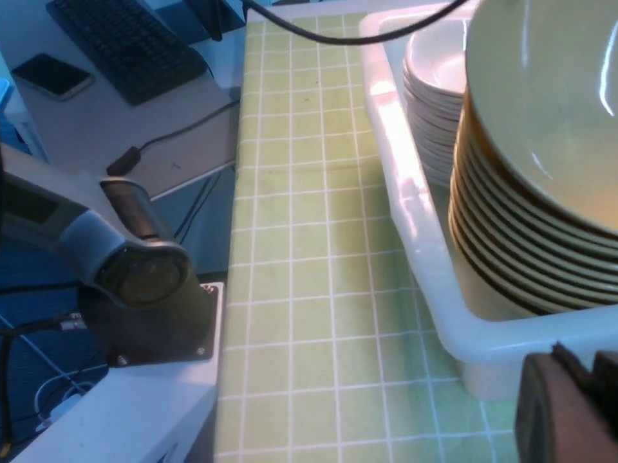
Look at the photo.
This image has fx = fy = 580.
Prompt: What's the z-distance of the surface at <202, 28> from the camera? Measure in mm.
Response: 1015 millimetres.

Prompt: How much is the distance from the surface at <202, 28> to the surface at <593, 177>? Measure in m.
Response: 0.811 metres.

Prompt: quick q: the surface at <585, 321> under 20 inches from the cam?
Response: Yep.

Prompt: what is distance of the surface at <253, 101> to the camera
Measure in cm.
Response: 73.6 centimetres.

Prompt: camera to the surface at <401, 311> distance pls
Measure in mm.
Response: 501 millimetres.

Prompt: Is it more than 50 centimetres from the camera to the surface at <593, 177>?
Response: Nope.

